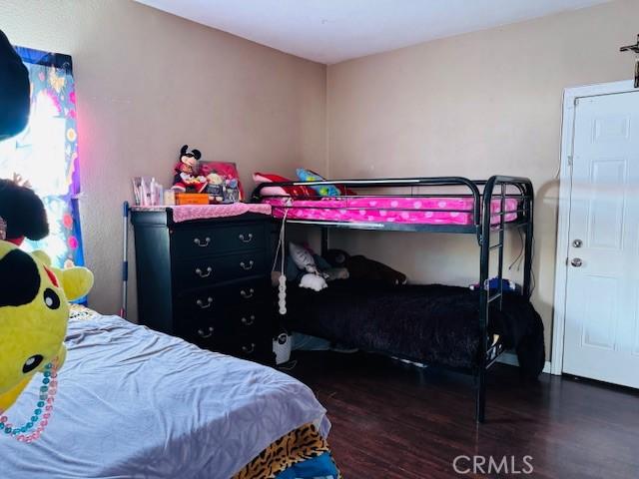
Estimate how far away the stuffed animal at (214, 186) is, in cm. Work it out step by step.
Edges: (214, 172), (216, 202)
True size: about 20.4 cm
Apparent size = sqrt((216 - 214)^2 + (202 - 172)^2) = 30 px
Focal length: about 460 px
Depth = focal length * true size / apparent size = 460 * 20.4 / 30 = 312.8 cm
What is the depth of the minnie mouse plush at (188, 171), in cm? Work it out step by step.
Edges: (187, 144), (187, 191)
True size: about 31.4 cm
Apparent size = 191 - 144 = 47 px
Depth = focal length * true size / apparent size = 460 * 31.4 / 47 = 307.3 cm
